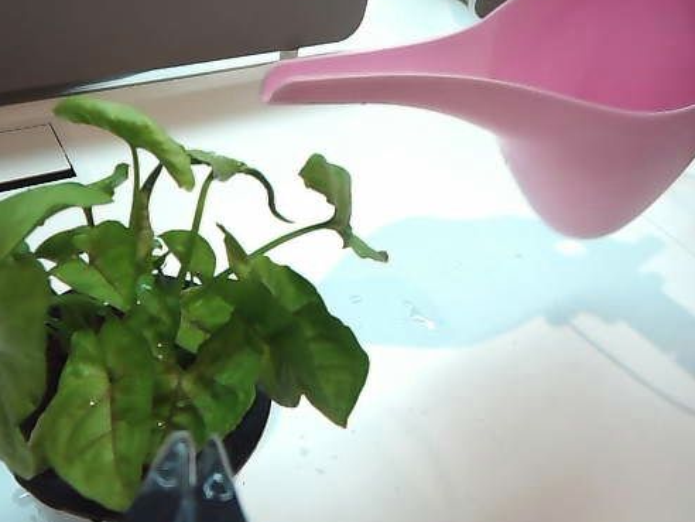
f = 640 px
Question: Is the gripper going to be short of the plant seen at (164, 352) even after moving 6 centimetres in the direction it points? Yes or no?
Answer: Yes

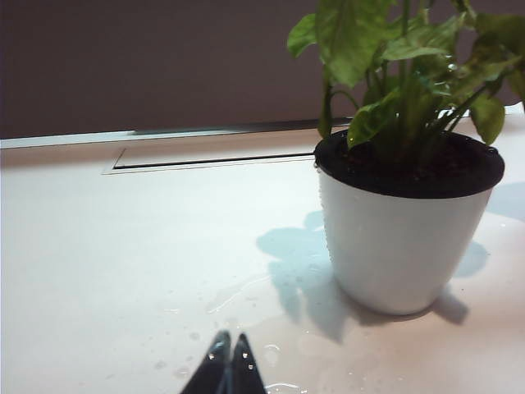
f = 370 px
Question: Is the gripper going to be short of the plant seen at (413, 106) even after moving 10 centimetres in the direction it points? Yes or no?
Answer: Yes

